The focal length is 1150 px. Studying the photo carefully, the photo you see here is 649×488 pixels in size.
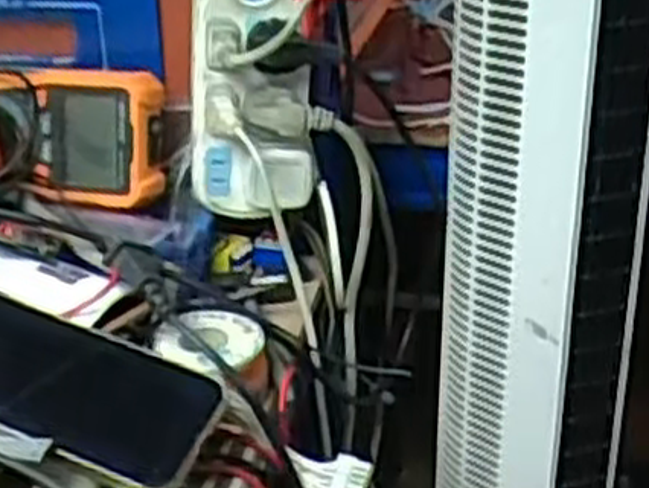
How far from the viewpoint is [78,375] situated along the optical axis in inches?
23.29

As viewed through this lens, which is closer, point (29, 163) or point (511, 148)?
point (29, 163)

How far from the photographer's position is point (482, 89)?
111.3cm

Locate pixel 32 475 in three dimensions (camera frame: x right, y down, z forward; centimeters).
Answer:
(-13.1, 10.4, 51.2)

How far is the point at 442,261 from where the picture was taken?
102.9cm

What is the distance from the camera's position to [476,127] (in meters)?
1.156

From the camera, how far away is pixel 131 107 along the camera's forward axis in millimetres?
679

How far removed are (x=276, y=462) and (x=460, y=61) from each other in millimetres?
469

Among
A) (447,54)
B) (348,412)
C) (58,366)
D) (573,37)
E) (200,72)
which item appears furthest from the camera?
(573,37)

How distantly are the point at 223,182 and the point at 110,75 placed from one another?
9.6 centimetres

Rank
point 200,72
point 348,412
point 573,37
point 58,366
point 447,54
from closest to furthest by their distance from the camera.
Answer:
point 58,366, point 200,72, point 348,412, point 447,54, point 573,37

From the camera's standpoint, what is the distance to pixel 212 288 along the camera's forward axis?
676mm

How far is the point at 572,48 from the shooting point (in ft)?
4.024

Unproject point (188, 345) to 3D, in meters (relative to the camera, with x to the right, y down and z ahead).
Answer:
(-0.074, 0.055, 0.622)

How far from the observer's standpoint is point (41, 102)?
2.217 feet

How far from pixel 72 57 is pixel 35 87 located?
0.057 metres

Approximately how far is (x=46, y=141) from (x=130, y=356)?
0.181 meters

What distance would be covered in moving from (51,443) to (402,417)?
685 millimetres

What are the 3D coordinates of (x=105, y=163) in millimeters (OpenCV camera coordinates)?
(-134, -49, 699)

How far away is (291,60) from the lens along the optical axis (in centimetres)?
66.7

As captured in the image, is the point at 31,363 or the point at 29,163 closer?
the point at 31,363

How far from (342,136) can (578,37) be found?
579 millimetres

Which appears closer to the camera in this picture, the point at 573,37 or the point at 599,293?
the point at 599,293
